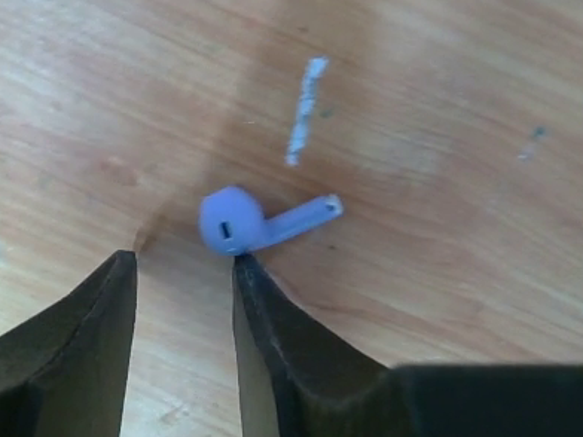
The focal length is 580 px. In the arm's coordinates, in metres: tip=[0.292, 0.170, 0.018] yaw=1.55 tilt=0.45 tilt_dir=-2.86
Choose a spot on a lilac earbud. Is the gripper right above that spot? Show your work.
Lilac earbud: at (234, 226)
Where the gripper would land: (186, 259)
Offset right in the image ≈ 0.014 m
Offset up in the image ≈ 0.013 m
Image right, in the arm's axes = (cos(yaw), sin(yaw)) = (cos(1.55), sin(1.55)) = (0.021, 1.000)
Image up, in the arm's axes = (-sin(yaw), cos(yaw)) = (-1.000, 0.021)
Move = offset right * image right + offset up * image up = 0.014 * (0.021, 1.000) + 0.013 * (-1.000, 0.021) = (-0.013, 0.014) m
Target = tip + move = (0.292, 0.170) + (-0.013, 0.014) = (0.279, 0.184) m
Distance to move = sqrt((-0.013)^2 + 0.014^2) = 0.019 m
Lined up (within 0.02 m)? 0.019 < 0.02, so yes
